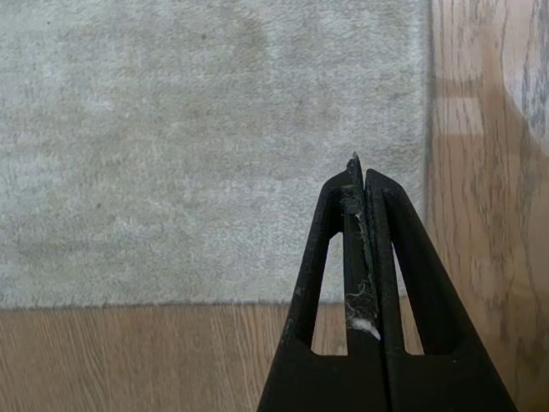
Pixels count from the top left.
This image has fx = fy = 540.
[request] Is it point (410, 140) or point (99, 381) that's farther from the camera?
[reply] point (99, 381)
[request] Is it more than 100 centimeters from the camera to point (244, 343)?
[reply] no
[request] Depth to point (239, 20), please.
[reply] 53.1 centimeters
